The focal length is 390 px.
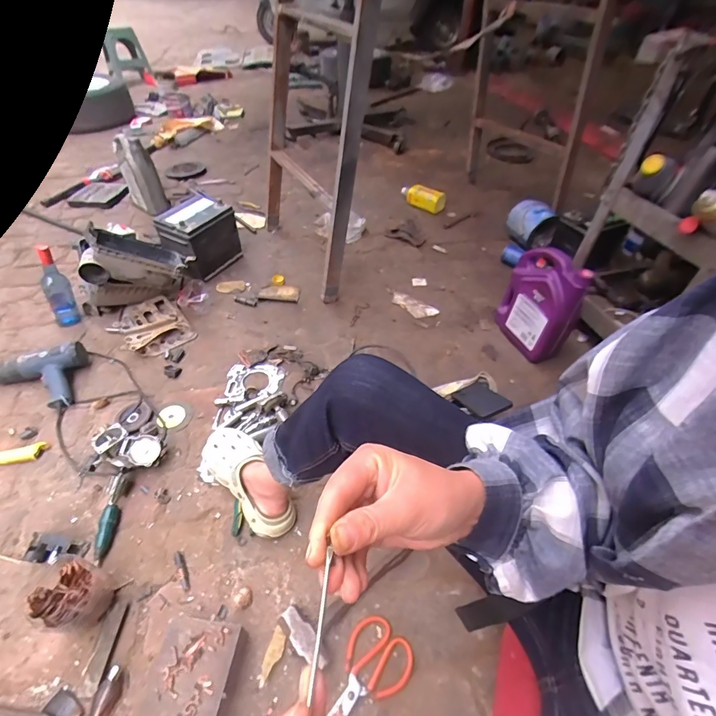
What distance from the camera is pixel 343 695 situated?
62.9 centimetres

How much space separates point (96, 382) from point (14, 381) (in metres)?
0.190

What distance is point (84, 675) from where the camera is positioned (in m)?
0.641

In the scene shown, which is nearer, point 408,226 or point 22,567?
point 22,567

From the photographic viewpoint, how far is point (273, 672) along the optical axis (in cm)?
65.2

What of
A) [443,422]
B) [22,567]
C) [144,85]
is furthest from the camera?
[144,85]

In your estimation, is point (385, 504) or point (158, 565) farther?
point (158, 565)

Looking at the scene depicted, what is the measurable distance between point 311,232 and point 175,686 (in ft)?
4.437

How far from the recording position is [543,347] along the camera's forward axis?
3.615 feet

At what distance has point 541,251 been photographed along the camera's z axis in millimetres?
1028

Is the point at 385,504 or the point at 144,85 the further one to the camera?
the point at 144,85

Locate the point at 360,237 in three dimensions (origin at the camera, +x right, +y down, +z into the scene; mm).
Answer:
(9, -464, 1499)

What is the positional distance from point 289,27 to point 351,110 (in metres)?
0.356

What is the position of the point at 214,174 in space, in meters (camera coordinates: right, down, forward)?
(-0.665, -0.852, 1.811)

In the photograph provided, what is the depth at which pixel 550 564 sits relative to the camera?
297 mm

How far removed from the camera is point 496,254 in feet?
4.952

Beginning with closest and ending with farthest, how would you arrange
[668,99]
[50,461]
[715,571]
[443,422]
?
[715,571], [443,422], [50,461], [668,99]

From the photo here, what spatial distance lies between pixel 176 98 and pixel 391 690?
8.417ft

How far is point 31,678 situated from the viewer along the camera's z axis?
25.27 inches

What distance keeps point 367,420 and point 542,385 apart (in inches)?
31.76

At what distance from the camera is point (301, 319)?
1.220 m

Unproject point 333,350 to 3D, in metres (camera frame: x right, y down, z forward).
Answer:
(-0.074, -0.021, 1.149)

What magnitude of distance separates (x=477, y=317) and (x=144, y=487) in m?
1.029
